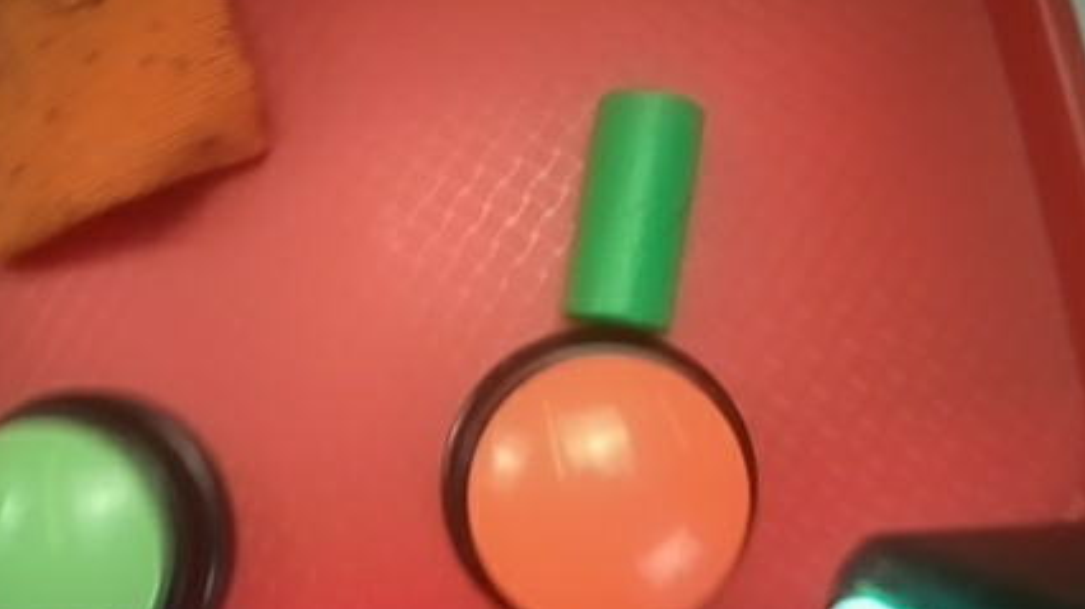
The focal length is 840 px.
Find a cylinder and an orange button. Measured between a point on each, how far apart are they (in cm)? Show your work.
Cylinder: pixel (638, 210), depth ≈ 22.1 cm
Orange button: pixel (604, 485), depth ≈ 21.4 cm
Difference across the image ≈ 7.2 cm
Depth difference = 22.1 - 21.4 = 0.7 cm
Total distance = sqrt(difference across the image^2 + depth difference^2) = sqrt(7.2^2 + 0.7^2) = 7.2 cm
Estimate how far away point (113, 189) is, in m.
0.225
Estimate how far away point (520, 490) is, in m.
0.215
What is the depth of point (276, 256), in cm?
25.1
